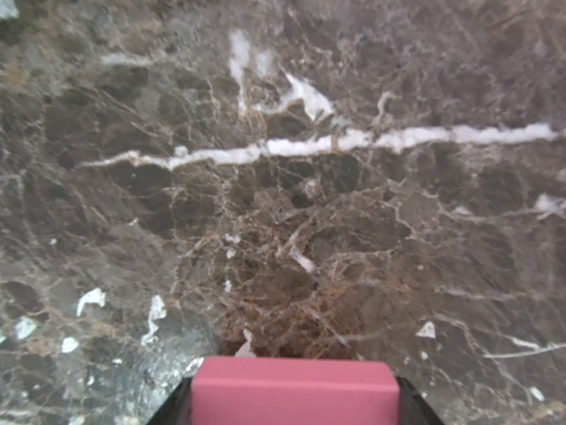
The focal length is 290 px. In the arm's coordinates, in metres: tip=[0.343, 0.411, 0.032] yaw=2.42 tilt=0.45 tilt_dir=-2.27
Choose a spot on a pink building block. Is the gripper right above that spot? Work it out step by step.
Pink building block: pixel (294, 423)
Where the gripper would land: (294, 395)
Offset right in the image: about 0.000 m
Offset up in the image: about -0.003 m
Image right, in the arm's axes = (cos(yaw), sin(yaw)) = (cos(2.42), sin(2.42)) = (-0.751, 0.661)
Image up, in the arm's axes = (-sin(yaw), cos(yaw)) = (-0.661, -0.751)
Move = offset right * image right + offset up * image up = 0.000 * (-0.751, 0.661) + (-0.003) * (-0.661, -0.751) = (0.002, 0.002) m
Goal = tip + move = (0.343, 0.411) + (0.002, 0.002) = (0.345, 0.413) m
Distance to move = sqrt(0.002^2 + 0.002^2) = 0.003 m
Lined up (within 0.02 m)? 0.003 < 0.02, so yes
